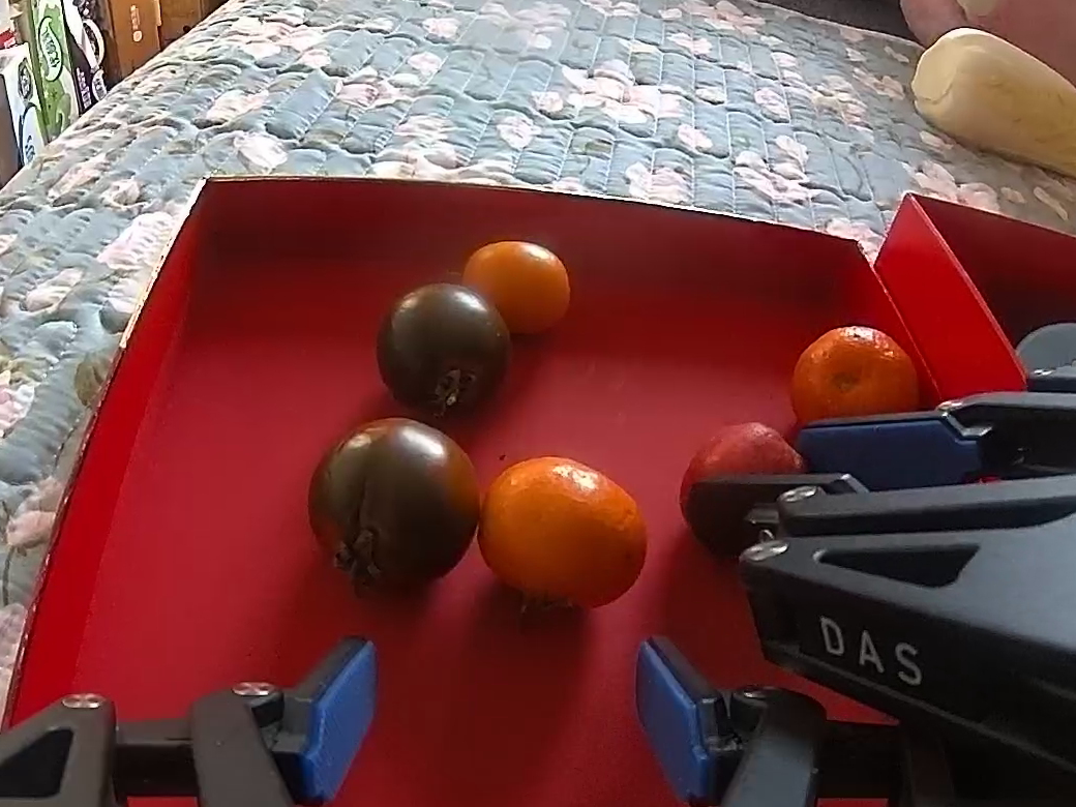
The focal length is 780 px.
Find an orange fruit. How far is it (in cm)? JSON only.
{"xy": [562, 531], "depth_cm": 16.7}
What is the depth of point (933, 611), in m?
0.080
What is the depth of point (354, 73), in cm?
35.4
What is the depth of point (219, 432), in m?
0.202
